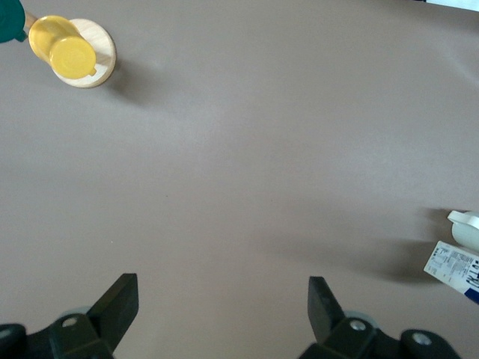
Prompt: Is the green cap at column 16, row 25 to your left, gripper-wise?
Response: yes

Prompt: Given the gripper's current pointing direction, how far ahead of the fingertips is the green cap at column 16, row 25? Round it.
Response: The green cap at column 16, row 25: 19 centimeters.

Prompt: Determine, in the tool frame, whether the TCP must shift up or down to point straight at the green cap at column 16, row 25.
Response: Go up.

